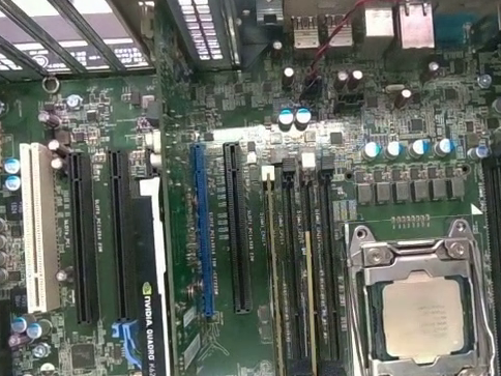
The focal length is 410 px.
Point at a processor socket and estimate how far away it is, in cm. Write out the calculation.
Position in the image: (420, 334)
Edges: (348, 317), (487, 310)
Apparent span = sqrt((487 - 348)**2 + (317 - 310)**2) = 139 px
True span ~ 7.7 cm
Distance = focal length * true span / apparent span = 410 * 7.7 / 139 = 22.7 cm
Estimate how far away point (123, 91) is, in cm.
22.3
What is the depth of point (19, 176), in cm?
21.5
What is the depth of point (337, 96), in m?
0.224
